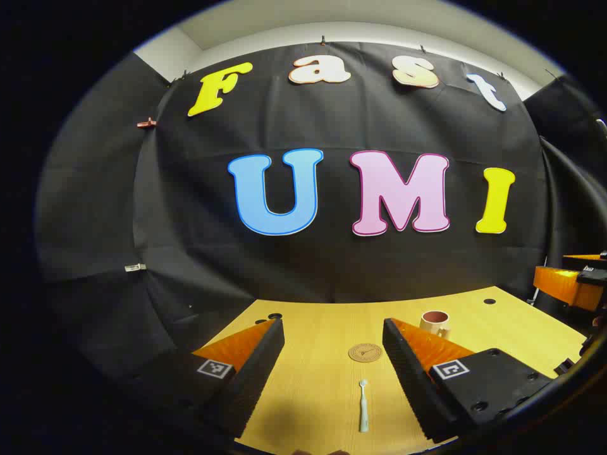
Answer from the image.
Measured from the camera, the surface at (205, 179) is 72.5 cm away.
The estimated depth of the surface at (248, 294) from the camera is 79.3 cm.
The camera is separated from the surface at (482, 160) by 52.9 cm.
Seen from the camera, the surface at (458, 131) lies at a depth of 53.5 cm.
